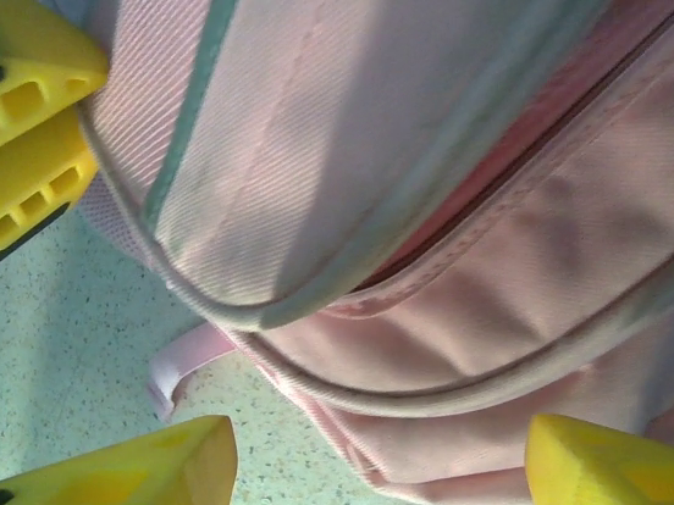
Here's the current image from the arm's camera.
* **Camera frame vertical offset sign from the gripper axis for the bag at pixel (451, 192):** Up.
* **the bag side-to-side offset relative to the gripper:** Right 1.4 cm.
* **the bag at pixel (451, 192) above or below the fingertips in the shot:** Above.
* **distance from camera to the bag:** 9.7 cm.
